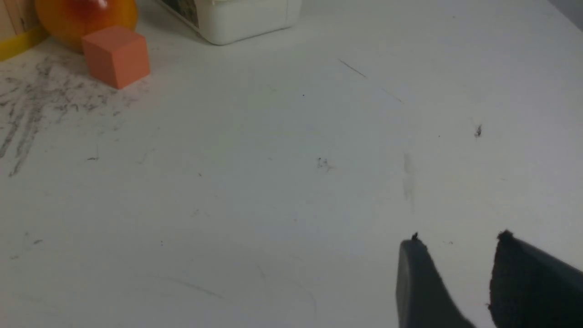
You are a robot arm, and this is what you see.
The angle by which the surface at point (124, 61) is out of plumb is 1°.
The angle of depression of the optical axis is 43°.
